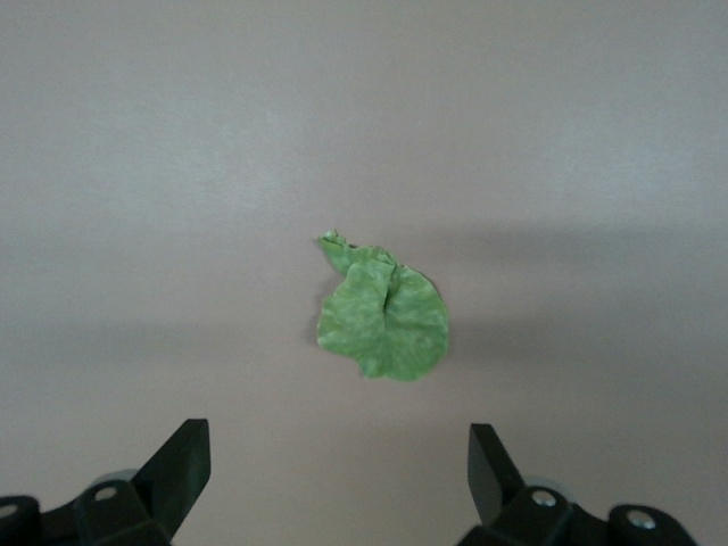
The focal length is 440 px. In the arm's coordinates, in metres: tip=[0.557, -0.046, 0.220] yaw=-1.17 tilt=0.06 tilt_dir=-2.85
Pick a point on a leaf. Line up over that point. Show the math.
Leaf: pixel (382, 319)
Where the gripper would land: (356, 316)
Error right in the image ~ 0.022 m
Error up in the image ~ -0.002 m
Image right, in the arm's axes = (cos(yaw), sin(yaw)) = (cos(-1.17), sin(-1.17)) = (0.390, -0.921)
Image up, in the arm's axes = (-sin(yaw), cos(yaw)) = (0.921, 0.390)
Move = error right * image right + error up * image up = 0.022 * (0.390, -0.921) + (-0.002) * (0.921, 0.390) = (0.007, -0.021) m
New position = tip + move = (0.557, -0.046) + (0.007, -0.021) = (0.564, -0.067) m
Length of the move = sqrt(0.007**2 + (-0.021)**2) = 0.022 m
Lined up before the move (within 0.02 m)? 0.022 >= 0.02, so no
